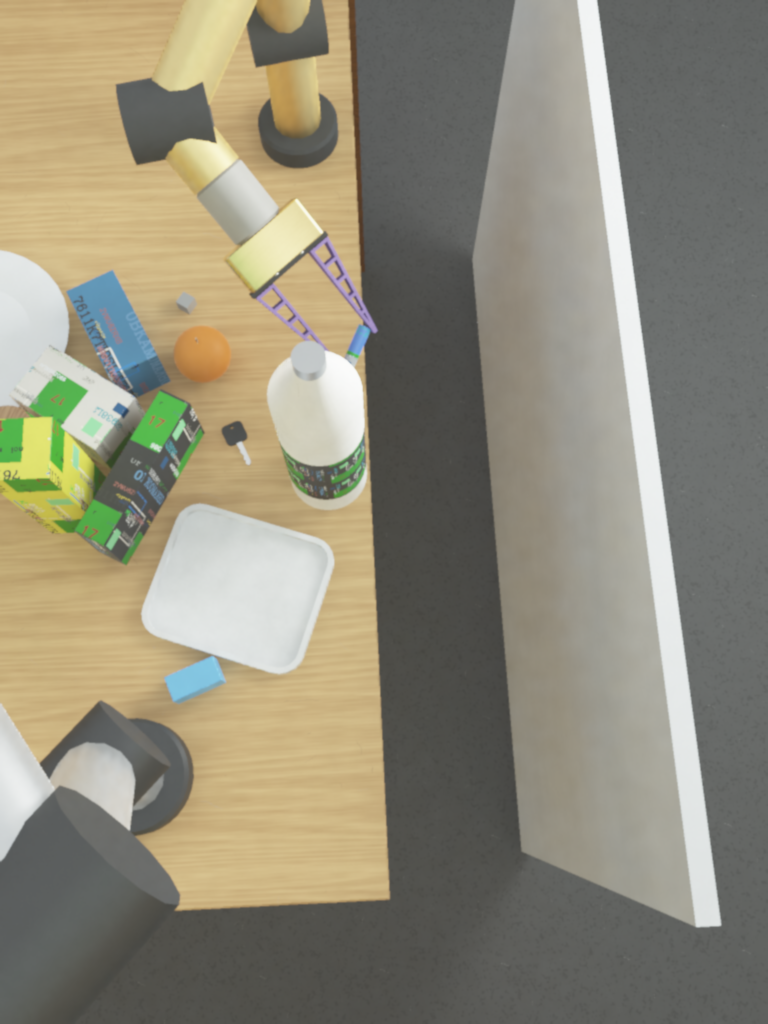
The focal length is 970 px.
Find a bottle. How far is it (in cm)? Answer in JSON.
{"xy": [320, 425], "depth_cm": 87.0}
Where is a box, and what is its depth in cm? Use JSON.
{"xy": [118, 335], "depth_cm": 108.4}
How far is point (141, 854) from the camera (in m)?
0.527
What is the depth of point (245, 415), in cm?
113.6
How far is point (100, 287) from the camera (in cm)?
110.1
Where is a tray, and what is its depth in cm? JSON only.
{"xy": [239, 588], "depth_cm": 107.5}
